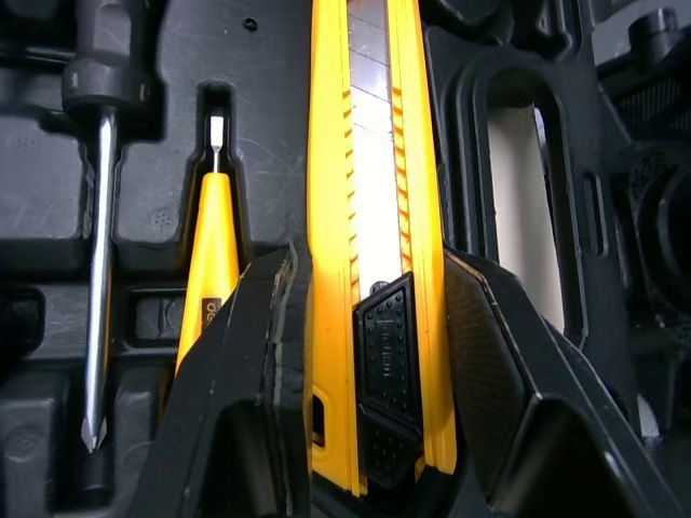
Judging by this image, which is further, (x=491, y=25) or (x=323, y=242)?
(x=491, y=25)

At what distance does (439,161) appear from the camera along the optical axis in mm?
113

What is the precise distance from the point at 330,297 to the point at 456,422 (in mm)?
37

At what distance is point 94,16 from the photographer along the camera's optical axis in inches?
4.08

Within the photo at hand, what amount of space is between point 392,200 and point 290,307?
0.130 feet

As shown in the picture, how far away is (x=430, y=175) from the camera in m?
0.101

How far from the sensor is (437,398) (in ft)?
0.292

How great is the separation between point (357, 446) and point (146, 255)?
0.064m

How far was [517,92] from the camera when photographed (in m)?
0.131

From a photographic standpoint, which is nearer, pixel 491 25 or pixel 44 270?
pixel 44 270

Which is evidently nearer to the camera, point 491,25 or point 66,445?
point 66,445

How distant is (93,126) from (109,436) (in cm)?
7.2

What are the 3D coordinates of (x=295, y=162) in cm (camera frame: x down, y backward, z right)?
(-2.4, -10.7, -1.3)

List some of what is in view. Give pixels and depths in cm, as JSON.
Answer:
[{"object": "slim screwdriver", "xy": [97, 270], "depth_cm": 9.4}, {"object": "utility knife", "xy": [371, 270], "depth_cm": 9.5}, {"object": "yellow tester pen", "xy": [211, 259], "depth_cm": 9.8}]

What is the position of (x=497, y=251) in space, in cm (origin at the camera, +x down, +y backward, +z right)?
(-0.2, -11.0, 3.9)

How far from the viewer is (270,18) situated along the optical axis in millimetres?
114

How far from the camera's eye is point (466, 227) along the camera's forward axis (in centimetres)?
11.0

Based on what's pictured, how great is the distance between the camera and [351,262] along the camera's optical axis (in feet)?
0.314
